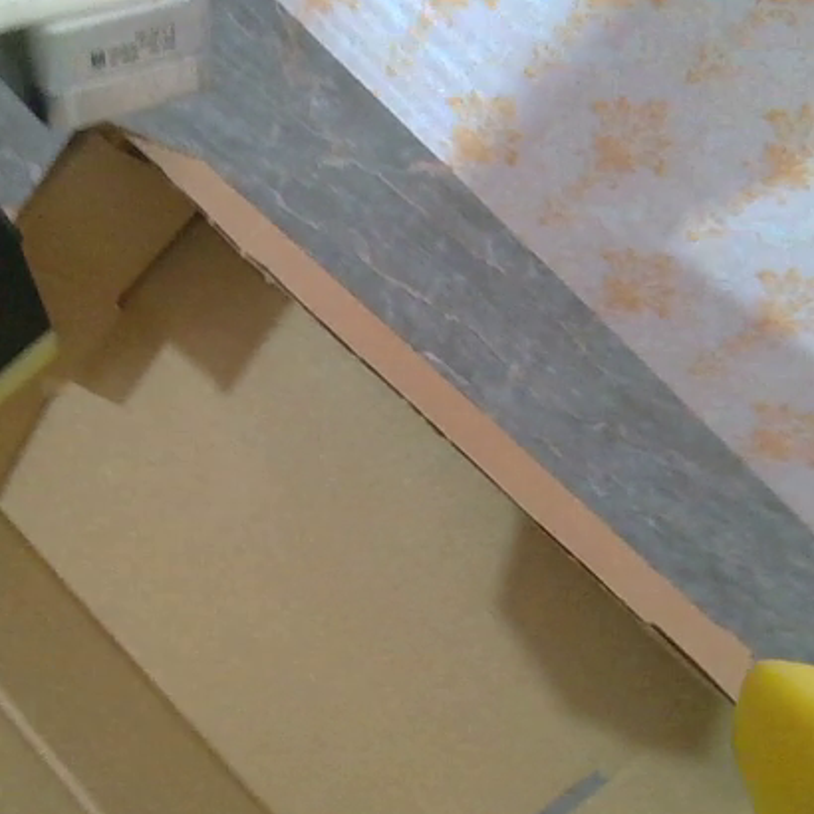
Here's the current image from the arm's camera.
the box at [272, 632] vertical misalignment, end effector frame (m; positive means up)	-0.104
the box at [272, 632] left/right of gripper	left
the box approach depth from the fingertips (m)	0.127
